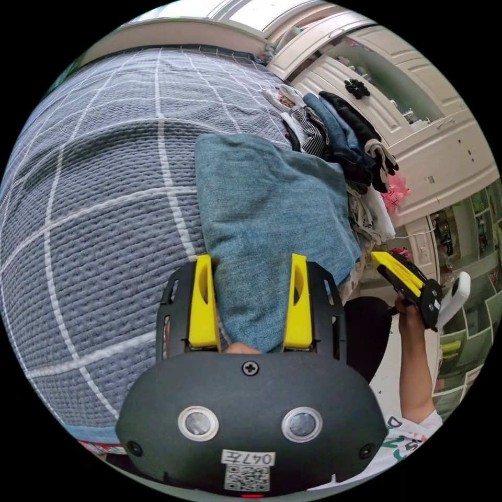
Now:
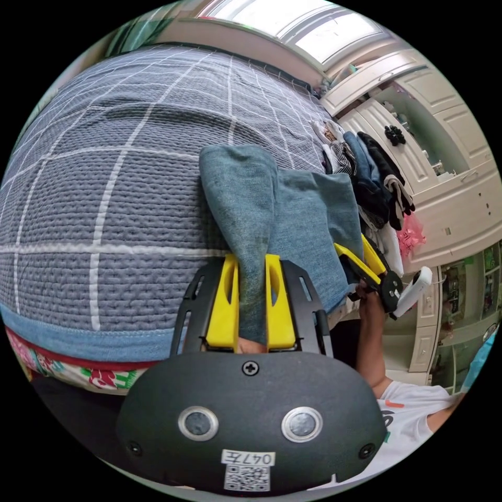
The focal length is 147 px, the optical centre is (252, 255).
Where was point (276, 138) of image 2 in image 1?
[223, 123]
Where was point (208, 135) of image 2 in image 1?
[131, 155]
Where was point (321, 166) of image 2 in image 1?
[285, 140]
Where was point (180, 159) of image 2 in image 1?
[104, 212]
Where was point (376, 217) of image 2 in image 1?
[358, 183]
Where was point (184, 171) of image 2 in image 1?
[112, 227]
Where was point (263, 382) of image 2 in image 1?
on the gripper
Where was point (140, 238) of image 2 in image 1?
[106, 337]
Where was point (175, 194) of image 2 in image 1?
[113, 269]
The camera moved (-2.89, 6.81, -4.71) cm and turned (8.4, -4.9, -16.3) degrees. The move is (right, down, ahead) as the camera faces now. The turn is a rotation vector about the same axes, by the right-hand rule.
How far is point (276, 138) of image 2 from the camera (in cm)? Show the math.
Match in image 1: (223, 123)
Lens distortion: too large to triangulate
Depth by eye ≈ 32.5 cm
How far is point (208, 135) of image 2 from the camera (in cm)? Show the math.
Match in image 1: (131, 155)
Lens distortion: too large to triangulate
Depth by eye ≈ 20.8 cm
